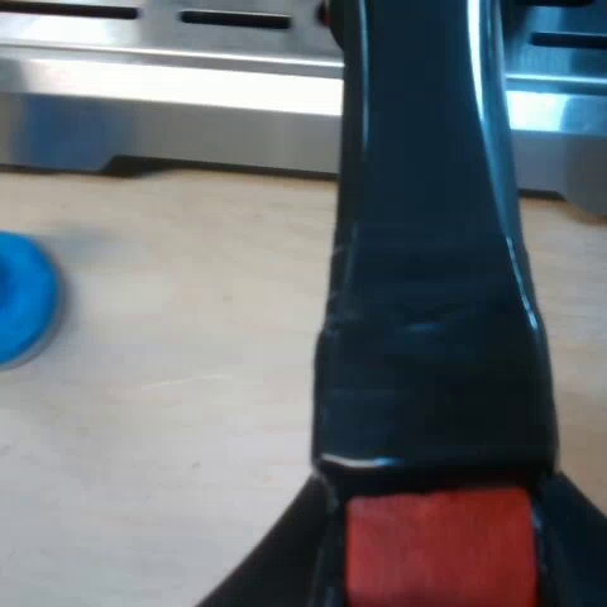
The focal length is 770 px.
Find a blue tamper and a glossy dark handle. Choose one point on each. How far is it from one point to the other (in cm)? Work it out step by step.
Blue tamper: pixel (19, 297), depth ≈ 26.3 cm
Glossy dark handle: pixel (430, 253), depth ≈ 8.8 cm
Offset across the image ≈ 13.5 cm
Depth offset = 26.3 − 8.8 = 17.5 cm
Distance = √(offset across the image² + depth offset²) = √(13.5² + 17.5²) = 22.1 cm
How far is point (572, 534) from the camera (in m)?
0.078
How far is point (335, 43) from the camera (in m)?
0.242
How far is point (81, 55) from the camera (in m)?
0.247
